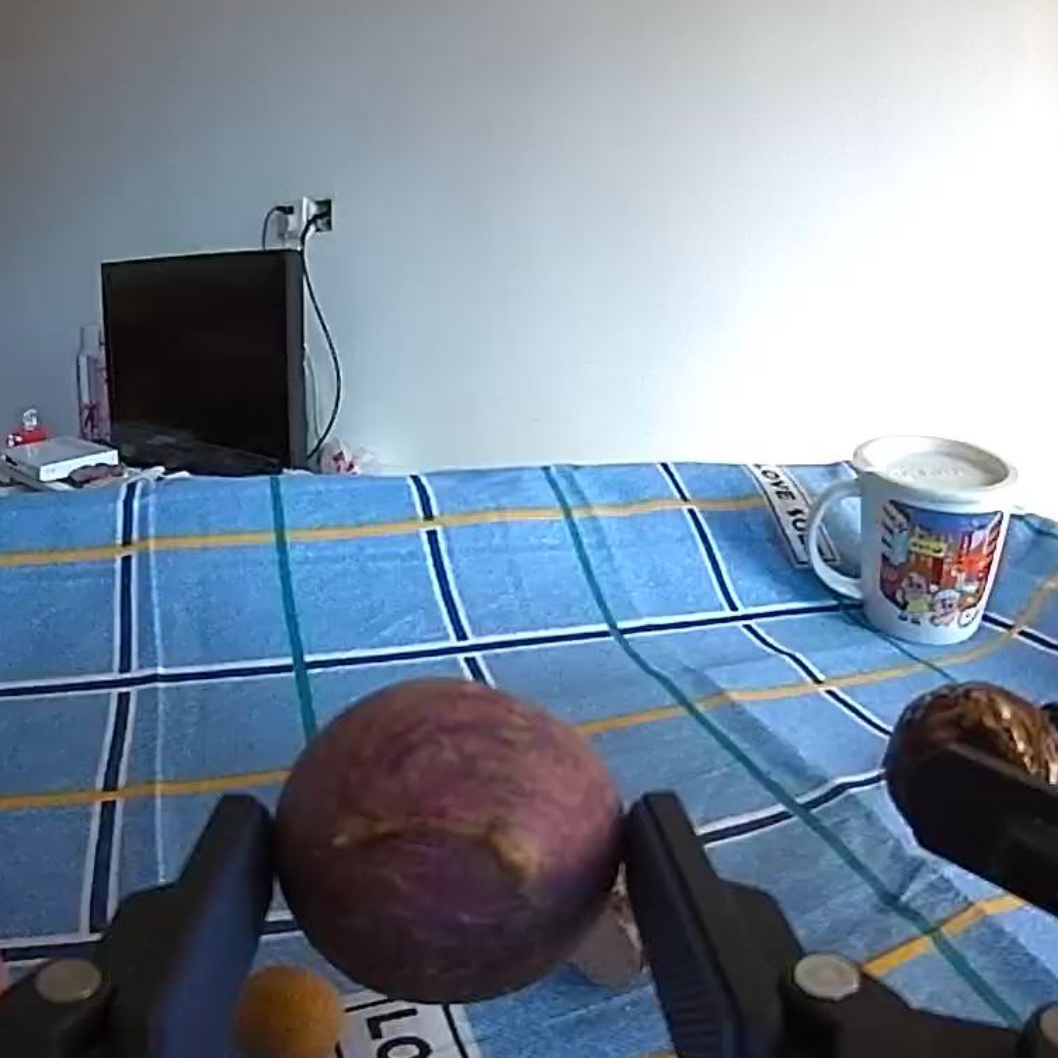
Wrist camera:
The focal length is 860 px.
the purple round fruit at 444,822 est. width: 0.045 m
